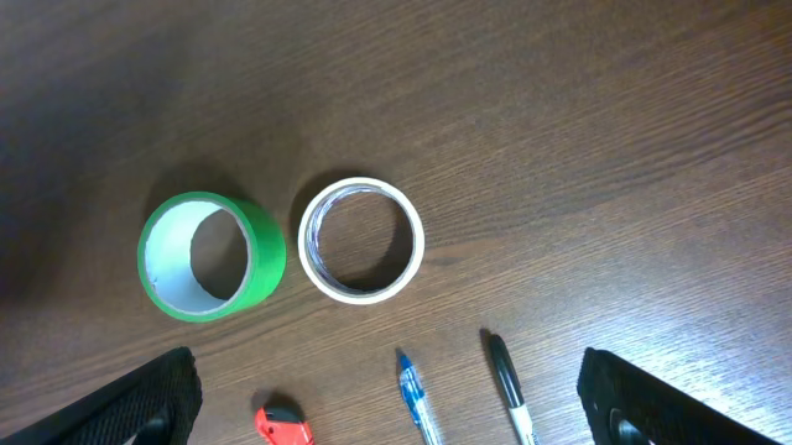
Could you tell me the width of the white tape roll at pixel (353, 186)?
3.6 in.
